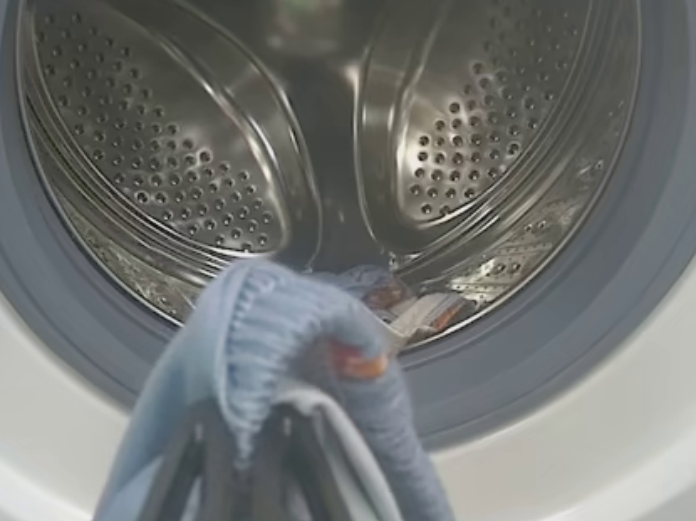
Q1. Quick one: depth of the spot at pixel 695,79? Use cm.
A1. The camera is separated from the spot at pixel 695,79 by 34.3 centimeters.

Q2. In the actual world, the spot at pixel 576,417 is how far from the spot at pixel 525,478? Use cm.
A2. The spot at pixel 576,417 and the spot at pixel 525,478 are 4.1 centimeters apart.

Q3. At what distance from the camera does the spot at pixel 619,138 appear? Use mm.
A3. The z-distance from the camera to the spot at pixel 619,138 is 394 millimeters.

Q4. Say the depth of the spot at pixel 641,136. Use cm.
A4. The range from the camera to the spot at pixel 641,136 is 37.9 centimeters.

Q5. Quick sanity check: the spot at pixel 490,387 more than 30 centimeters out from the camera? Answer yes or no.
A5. Yes.

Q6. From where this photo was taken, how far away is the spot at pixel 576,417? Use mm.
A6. From where the picture was taken, the spot at pixel 576,417 is about 417 millimeters away.

